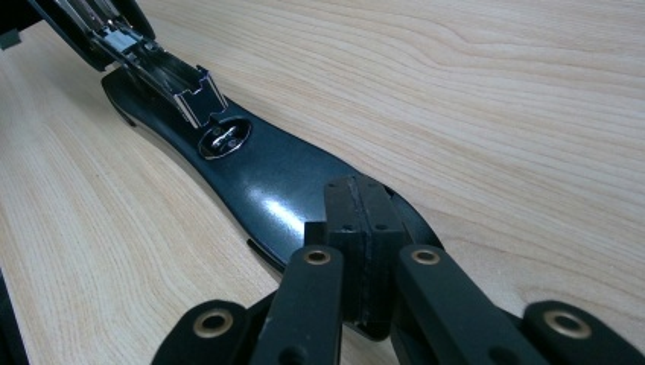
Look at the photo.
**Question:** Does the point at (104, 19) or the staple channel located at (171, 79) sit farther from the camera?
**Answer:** point at (104, 19)

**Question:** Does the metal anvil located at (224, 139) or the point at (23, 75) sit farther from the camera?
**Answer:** point at (23, 75)

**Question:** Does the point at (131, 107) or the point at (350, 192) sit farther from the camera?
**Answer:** point at (131, 107)

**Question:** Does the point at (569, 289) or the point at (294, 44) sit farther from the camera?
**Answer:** point at (294, 44)

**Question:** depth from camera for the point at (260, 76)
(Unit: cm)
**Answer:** 21.2

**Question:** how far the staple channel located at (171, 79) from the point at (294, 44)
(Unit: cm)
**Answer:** 10.5

